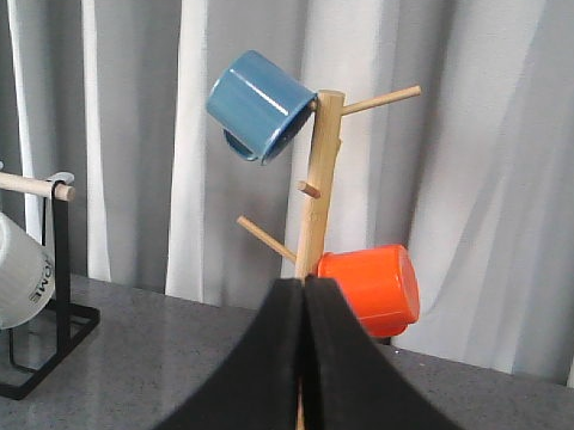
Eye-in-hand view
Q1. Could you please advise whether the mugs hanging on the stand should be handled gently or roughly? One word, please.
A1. Gently

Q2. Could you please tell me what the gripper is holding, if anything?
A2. Nothing that can be seen.

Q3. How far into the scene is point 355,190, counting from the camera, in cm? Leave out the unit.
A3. 58.3

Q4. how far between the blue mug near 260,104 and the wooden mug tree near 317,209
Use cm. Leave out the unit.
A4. 9.9

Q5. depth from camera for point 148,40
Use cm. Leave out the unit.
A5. 63.1

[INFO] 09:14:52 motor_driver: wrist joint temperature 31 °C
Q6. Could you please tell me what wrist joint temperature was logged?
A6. 31 °C

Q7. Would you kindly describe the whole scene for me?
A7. A wooden stand with pegs holds a blue mug near the top and a red-orange mug lower down, on a dark grey surface. At the left edge, a white rounded object sits by a black frame with a wooden rod. Pale curtains hang in the background, and a dark, blurry shape is at the bottom of the view.

